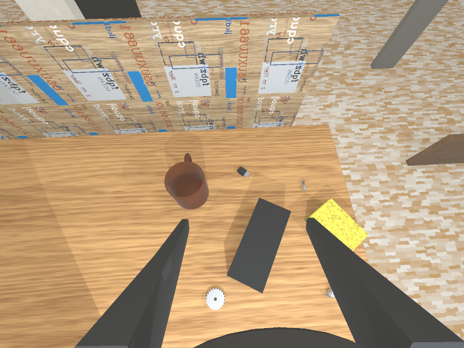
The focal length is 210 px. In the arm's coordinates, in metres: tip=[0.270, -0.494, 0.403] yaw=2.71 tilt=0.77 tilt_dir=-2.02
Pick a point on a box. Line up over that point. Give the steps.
Box: pixel (259, 245)
Going straight down, the gripper lands at: (236, 252)
Gap right in the picture ≈ 0.041 m
Gap up in the picture ≈ 0.008 m
Picture right, in the arm's axes = (cos(yaw), sin(yaw)) = (cos(2.71), sin(2.71)) = (-0.908, 0.418)
Picture up, in the arm's axes = (-sin(yaw), cos(yaw)) = (-0.418, -0.908)
Move = gap right · picture right + gap up · picture up = 0.041 · (-0.908, 0.418) + 0.008 · (-0.418, -0.908) = (-0.041, 0.010) m
New position = tip + move = (0.270, -0.494) + (-0.041, 0.010) = (0.229, -0.484) m
Length of the move = √((-0.041)² + 0.010²) = 0.042 m
Lined up already (within 0.02 m)? 0.042 ≥ 0.02, so no
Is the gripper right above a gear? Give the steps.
Gear: pixel (212, 301)
Going straight down, the gripper lands at: (236, 252)
Gap right in the picture ≈ -0.048 m
Gap up in the picture ≈ -0.089 m
Picture right, in the arm's axes = (cos(yaw), sin(yaw)) = (cos(2.71), sin(2.71)) = (-0.908, 0.418)
Picture up, in the arm's axes = (-sin(yaw), cos(yaw)) = (-0.418, -0.908)
Move = gap right · picture right + gap up · picture up = -0.048 · (-0.908, 0.418) + (-0.089) · (-0.418, -0.908) = (0.081, 0.061) m
New position = tip + move = (0.270, -0.494) + (0.081, 0.061) = (0.351, -0.433) m
Length of the move = √(0.081² + 0.061²) = 0.101 m
Lined up (within 0.02 m)? 0.101 ≥ 0.02, so no
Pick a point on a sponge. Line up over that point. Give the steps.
Sponge: pixel (339, 223)
Going straight down, the gripper lands at: (236, 252)
Gap right in the picture ≈ 0.213 m
Gap up in the picture ≈ 0.050 m
Picture right, in the arm's axes = (cos(yaw), sin(yaw)) = (cos(2.71), sin(2.71)) = (-0.908, 0.418)
Picture up, in the arm's axes = (-sin(yaw), cos(yaw)) = (-0.418, -0.908)
Move = gap right · picture right + gap up · picture up = 0.213 · (-0.908, 0.418) + 0.050 · (-0.418, -0.908) = (-0.214, 0.044) m
New position = tip + move = (0.270, -0.494) + (-0.214, 0.044) = (0.056, -0.450) m
Length of the move = √((-0.214)² + 0.044²) = 0.218 m
Lined up already (within 0.02 m)? 0.218 ≥ 0.02, so no
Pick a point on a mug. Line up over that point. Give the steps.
Mug: pixel (187, 183)
Going straight down, the gripper lands at: (236, 252)
Gap right in the picture ≈ -0.114 m
Gap up in the picture ≈ 0.156 m
Picture right, in the arm's axes = (cos(yaw), sin(yaw)) = (cos(2.71), sin(2.71)) = (-0.908, 0.418)
Picture up, in the arm's axes = (-sin(yaw), cos(yaw)) = (-0.418, -0.908)
Move = gap right · picture right + gap up · picture up = -0.114 · (-0.908, 0.418) + 0.156 · (-0.418, -0.908) = (0.038, -0.189) m
New position = tip + move = (0.270, -0.494) + (0.038, -0.189) = (0.308, -0.683) m
Length of the move = √(0.038² + (-0.189)²) = 0.193 m
Lined up already (within 0.02 m)? 0.193 ≥ 0.02, so no
